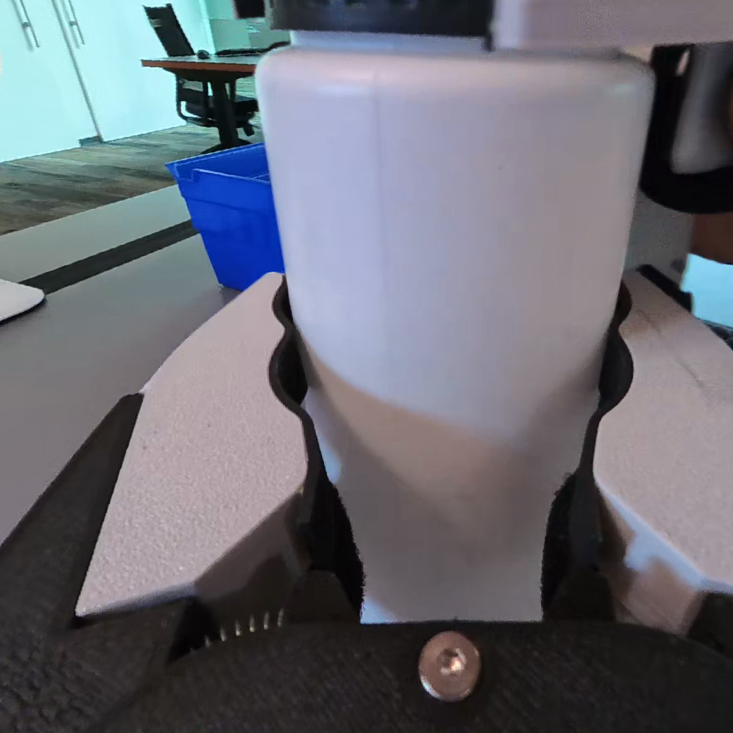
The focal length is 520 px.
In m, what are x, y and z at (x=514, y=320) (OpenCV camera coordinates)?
(0.024, -0.008, 0.079)

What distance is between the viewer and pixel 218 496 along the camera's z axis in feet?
0.253

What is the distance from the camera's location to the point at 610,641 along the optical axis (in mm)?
51

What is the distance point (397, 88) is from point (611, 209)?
38 mm

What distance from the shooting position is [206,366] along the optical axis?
100mm

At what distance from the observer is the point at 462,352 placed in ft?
0.272

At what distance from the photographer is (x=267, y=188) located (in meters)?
0.342

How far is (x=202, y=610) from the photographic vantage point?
68mm

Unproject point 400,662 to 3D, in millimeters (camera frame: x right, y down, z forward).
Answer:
(4, 28, 53)

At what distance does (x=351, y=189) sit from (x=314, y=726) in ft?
0.202

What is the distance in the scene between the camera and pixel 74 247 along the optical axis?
1.857 ft

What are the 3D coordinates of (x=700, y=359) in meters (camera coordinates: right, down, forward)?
(0.061, -0.002, 0.085)

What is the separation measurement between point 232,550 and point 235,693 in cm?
1.8

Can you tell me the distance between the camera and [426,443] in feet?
0.314

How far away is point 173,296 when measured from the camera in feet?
1.480
